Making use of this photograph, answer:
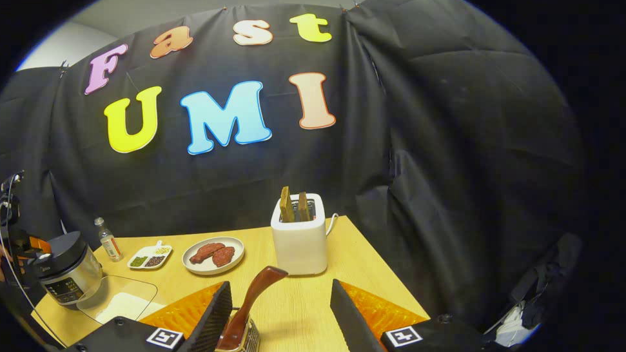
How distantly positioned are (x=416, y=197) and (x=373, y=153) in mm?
309

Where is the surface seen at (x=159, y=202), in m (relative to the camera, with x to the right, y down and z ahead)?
(-0.699, 0.118, 0.745)

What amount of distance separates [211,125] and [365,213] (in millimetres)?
855

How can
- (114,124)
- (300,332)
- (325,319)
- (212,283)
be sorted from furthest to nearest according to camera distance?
(114,124) > (212,283) > (325,319) > (300,332)

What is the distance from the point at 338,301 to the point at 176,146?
0.916m

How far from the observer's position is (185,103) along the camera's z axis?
0.732 metres

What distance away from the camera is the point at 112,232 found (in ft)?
2.098

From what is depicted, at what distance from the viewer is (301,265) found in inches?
17.96

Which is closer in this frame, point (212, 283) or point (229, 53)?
point (212, 283)

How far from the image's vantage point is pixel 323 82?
36.44 inches

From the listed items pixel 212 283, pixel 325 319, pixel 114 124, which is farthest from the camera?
pixel 114 124

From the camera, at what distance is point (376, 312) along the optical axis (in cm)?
8.7

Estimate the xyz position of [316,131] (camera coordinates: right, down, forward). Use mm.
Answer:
(20, -235, 948)

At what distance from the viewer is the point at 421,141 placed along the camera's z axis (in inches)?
30.83

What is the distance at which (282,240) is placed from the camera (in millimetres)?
441

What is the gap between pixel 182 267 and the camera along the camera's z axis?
487 mm

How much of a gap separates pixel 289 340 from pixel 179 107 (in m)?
1.003

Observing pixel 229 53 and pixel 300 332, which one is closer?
pixel 300 332

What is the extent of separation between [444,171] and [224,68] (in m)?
1.064

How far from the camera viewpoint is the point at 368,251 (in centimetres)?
54.0

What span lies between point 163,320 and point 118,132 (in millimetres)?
1044

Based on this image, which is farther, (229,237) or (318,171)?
(318,171)

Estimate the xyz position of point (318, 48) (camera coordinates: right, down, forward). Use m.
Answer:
(0.067, -0.776, 0.899)
